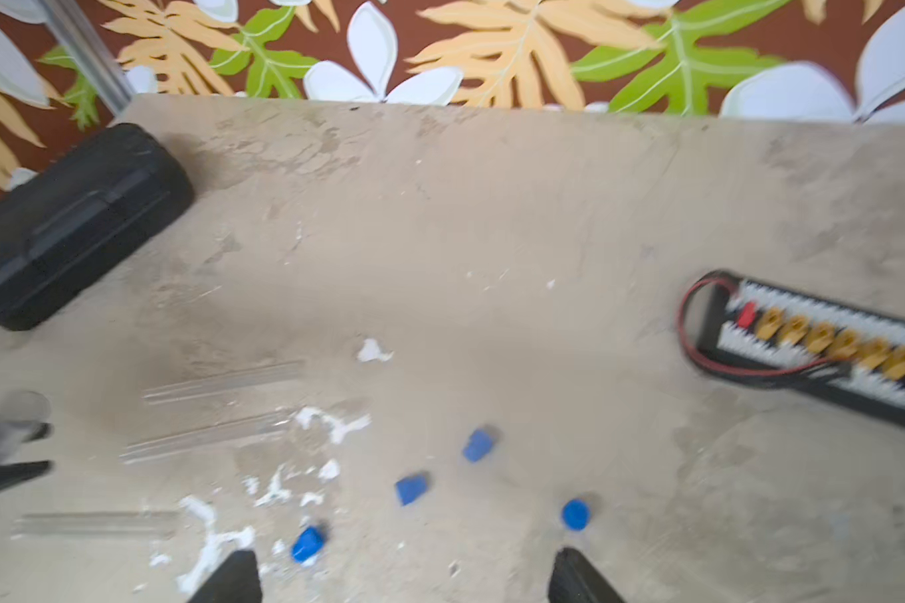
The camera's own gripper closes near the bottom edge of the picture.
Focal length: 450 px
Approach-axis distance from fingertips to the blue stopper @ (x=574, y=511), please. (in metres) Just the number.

0.139

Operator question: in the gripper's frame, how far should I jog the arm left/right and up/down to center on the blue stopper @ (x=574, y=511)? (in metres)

0.107 to the right, 0.137 down

